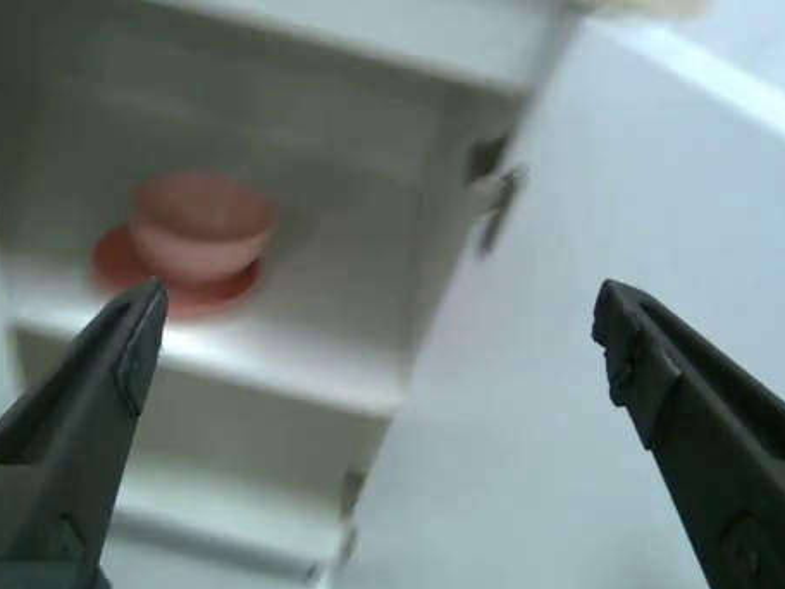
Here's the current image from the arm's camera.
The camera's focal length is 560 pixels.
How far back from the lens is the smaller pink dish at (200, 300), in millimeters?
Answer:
525
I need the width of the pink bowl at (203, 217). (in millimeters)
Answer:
132
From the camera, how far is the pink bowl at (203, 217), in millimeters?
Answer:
592
